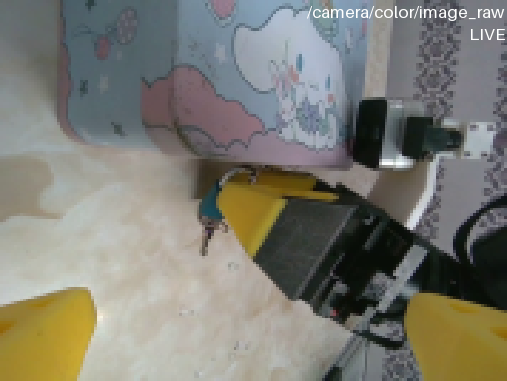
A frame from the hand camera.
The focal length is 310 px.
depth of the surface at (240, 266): 9.9 in
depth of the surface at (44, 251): 5.1 in
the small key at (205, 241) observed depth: 8.3 in
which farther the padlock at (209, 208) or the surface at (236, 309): the surface at (236, 309)
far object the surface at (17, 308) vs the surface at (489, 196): the surface at (489, 196)
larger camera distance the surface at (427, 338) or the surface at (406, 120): the surface at (406, 120)
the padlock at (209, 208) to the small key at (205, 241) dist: 1.4 in
